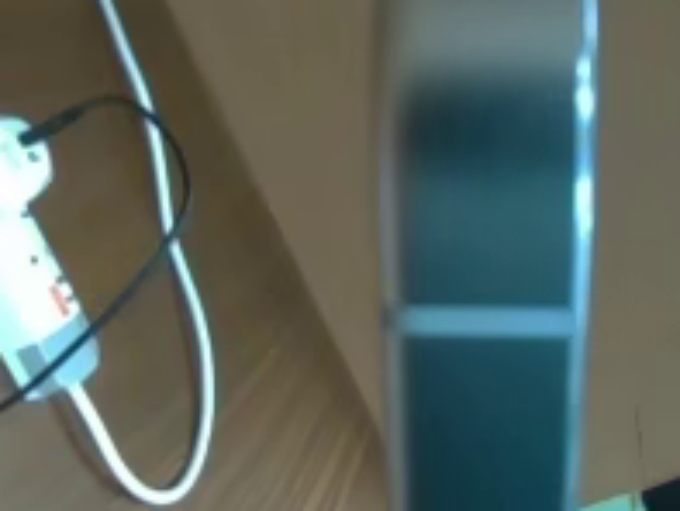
> ok so the surface at column 67, row 471 and the surface at column 105, row 267, which one is further away from the camera in this shot
The surface at column 105, row 267 is further away.
> Please determine how far apart the surface at column 667, row 84 and the surface at column 105, row 267 are. Report lengths in centimeters.
Straight line: 47.3 cm.
> Estimate how far the surface at column 67, row 471 lies from the surface at column 291, row 36 in the physical scene. Report lengths in centimeters.
About 47.1 cm apart.
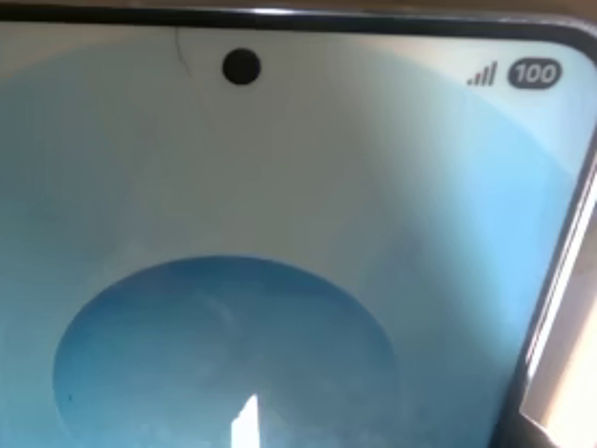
> Please determine how far apart the surface at column 11, row 397 and the surface at column 91, row 31 are. Report lengths in centimeters.
Straight line: 4.9 cm.
> Estimate how far the surface at column 52, row 53 lies from the surface at column 187, row 334 in the physical scene. Report lengths in centimeters.
About 3.6 cm apart.
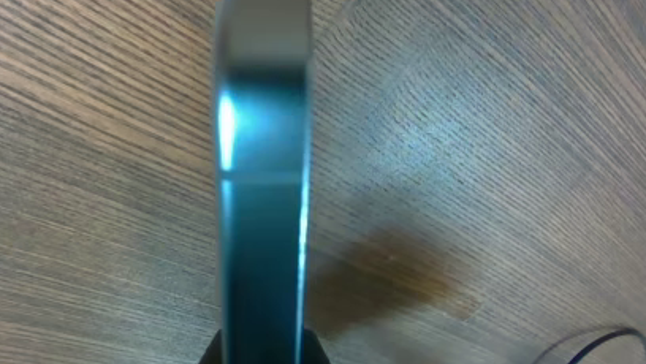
> Please determine how far apart the surface at column 163, row 155 and the surface at column 135, row 53 are. Report lengths in centimeters.
Straight line: 3.8 cm.
> Estimate how far the surface at column 420, row 41 lies from the surface at column 480, row 252 in the physical scene. Report lengths in centimeters.
About 13.0 cm apart.
